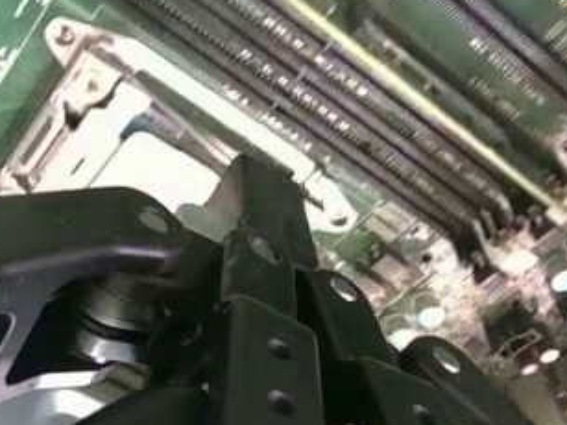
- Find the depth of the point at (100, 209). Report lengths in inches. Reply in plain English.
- In this image, the depth of the point at (100, 209) is roughly 4.3 inches.
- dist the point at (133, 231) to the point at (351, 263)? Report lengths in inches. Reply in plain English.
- The Euclidean distance from the point at (133, 231) to the point at (351, 263) measures 5.2 inches.
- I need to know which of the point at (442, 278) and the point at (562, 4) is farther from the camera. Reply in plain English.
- Between the point at (442, 278) and the point at (562, 4), the more distant from the lens is the point at (442, 278).
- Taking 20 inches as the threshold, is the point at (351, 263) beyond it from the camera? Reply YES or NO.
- NO
